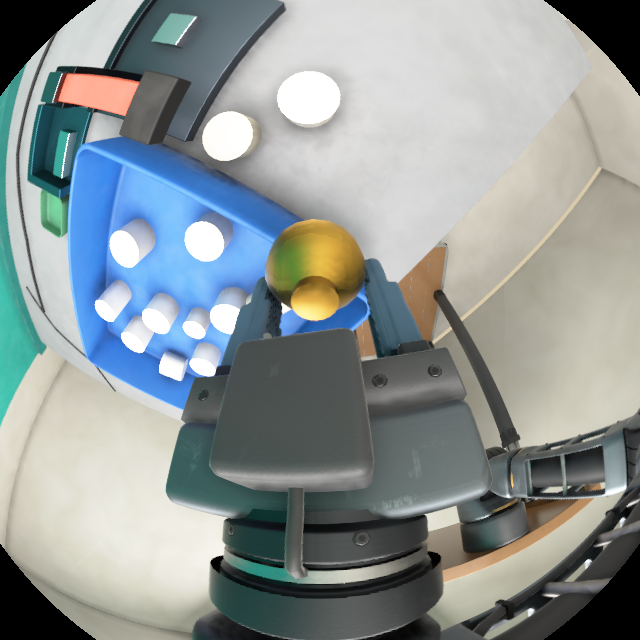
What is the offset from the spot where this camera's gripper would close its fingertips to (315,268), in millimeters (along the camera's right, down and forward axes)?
(-2, -1, -43)

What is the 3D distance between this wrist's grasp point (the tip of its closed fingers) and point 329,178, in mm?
216

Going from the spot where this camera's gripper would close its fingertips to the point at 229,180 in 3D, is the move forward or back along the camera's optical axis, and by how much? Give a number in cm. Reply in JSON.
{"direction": "forward", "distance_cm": 10.2}

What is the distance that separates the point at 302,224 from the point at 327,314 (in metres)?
0.05

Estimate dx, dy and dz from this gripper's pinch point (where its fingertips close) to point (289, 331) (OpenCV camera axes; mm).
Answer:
(-62, 47, 314)

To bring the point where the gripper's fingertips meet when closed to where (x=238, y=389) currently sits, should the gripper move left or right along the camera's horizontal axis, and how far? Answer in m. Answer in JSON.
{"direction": "left", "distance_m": 0.018}

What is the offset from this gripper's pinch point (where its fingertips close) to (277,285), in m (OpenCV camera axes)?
(-0.023, 0.005, -0.030)

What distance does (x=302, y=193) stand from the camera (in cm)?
30.0

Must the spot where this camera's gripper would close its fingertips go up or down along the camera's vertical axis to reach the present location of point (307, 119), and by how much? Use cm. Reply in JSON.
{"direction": "up", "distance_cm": 19.5}

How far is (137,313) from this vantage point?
1.408 ft

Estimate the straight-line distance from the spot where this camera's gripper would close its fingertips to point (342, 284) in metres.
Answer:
0.04

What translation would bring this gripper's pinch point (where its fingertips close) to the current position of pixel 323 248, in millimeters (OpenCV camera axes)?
(2, -12, -42)

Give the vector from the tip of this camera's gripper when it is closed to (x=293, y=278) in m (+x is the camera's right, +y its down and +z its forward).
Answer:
(-0.013, 0.003, -0.040)

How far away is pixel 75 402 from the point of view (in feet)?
3.30

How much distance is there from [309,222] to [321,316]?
0.172ft

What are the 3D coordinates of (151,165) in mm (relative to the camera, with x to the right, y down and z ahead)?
(-182, -167, 168)

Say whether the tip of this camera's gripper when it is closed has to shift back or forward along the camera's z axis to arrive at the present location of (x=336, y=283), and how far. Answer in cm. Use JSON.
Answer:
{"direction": "back", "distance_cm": 3.9}

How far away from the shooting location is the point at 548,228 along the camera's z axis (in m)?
0.95

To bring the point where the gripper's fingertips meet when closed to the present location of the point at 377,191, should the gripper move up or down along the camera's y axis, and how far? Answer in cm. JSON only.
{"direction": "up", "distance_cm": 16.1}

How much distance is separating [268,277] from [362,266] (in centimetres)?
5.4
